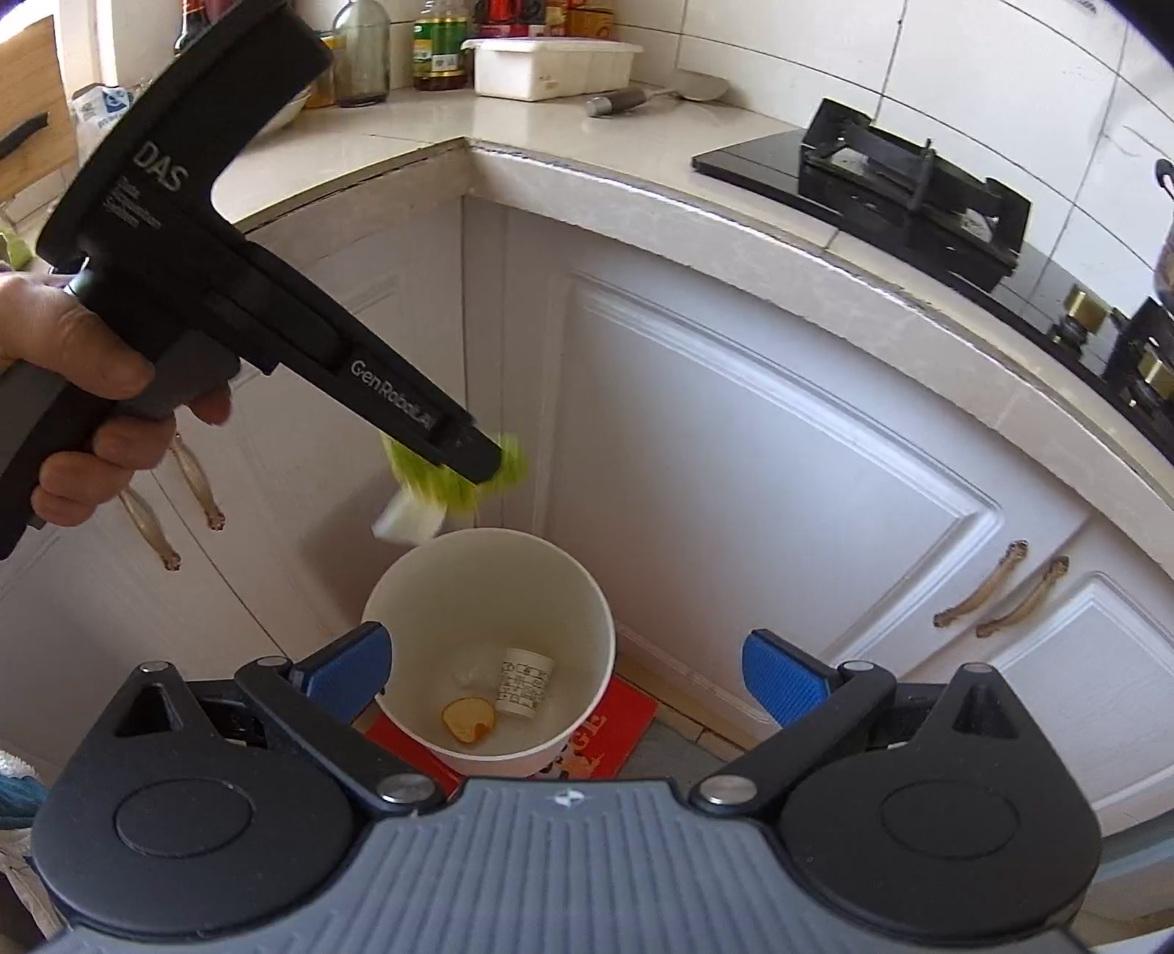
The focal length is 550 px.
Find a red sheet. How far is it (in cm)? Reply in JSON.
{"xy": [624, 726], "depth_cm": 73.0}
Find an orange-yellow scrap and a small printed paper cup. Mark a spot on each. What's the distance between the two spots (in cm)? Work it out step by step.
Orange-yellow scrap: pixel (467, 720), depth ≈ 64.7 cm
Small printed paper cup: pixel (525, 682), depth ≈ 67.7 cm
Gap across the image ≈ 8.4 cm
Depth gap = 67.7 − 64.7 = 3.0 cm
Distance = √(gap across the image² + depth gap²) = √(8.4² + 3.0²) = 8.9 cm
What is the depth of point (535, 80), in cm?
46.3
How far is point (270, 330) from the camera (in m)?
0.111
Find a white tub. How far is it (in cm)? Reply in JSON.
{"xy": [551, 66], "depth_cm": 46.2}
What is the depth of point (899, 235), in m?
0.317
